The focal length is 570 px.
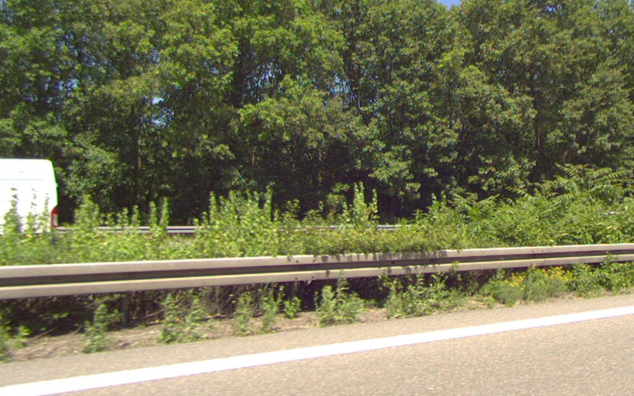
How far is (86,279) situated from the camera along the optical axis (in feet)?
19.5

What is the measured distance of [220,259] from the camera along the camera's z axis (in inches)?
255

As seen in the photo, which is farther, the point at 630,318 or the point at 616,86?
the point at 616,86

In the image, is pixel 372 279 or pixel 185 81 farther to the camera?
pixel 185 81

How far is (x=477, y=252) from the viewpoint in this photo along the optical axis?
8287 mm

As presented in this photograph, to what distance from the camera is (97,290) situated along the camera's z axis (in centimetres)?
646

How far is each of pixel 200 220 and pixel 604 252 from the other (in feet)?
21.9

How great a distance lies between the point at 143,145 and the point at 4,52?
30.9 ft

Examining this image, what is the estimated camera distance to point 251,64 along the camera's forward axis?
3736cm

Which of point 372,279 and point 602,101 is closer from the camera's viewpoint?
point 372,279

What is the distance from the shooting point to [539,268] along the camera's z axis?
865 cm

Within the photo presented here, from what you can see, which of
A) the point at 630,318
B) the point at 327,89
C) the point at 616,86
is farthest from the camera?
the point at 616,86

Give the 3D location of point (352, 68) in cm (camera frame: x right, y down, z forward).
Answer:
(273, -927, 4213)

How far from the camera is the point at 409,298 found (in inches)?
281

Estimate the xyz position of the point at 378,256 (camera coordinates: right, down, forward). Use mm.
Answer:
(824, 743, 7488)

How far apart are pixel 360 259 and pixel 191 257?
86.4 inches

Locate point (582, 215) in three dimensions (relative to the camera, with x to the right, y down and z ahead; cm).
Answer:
(467, 30, 967)

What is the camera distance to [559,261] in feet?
30.6

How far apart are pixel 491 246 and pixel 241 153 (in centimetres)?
3671

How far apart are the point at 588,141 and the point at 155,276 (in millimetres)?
41736

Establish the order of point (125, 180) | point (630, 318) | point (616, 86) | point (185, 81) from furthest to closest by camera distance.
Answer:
point (616, 86)
point (185, 81)
point (125, 180)
point (630, 318)

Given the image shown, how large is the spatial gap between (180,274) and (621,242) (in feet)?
24.8

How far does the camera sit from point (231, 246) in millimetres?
6741
